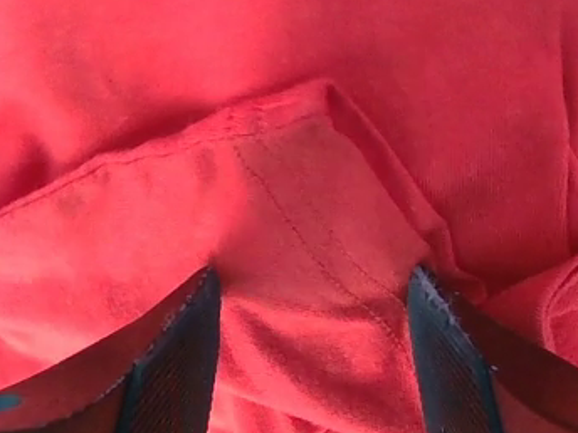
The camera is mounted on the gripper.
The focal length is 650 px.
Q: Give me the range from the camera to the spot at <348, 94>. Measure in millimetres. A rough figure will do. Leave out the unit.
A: 128
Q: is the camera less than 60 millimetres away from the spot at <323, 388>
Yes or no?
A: No
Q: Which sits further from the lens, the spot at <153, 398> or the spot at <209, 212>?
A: spot at <209, 212>
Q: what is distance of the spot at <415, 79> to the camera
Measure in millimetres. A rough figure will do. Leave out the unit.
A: 126
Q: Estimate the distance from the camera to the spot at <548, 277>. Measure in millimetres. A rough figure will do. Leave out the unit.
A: 130
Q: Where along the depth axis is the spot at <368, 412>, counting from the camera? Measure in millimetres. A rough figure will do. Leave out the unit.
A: 152
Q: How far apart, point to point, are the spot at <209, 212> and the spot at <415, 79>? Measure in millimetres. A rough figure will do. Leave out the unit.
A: 51
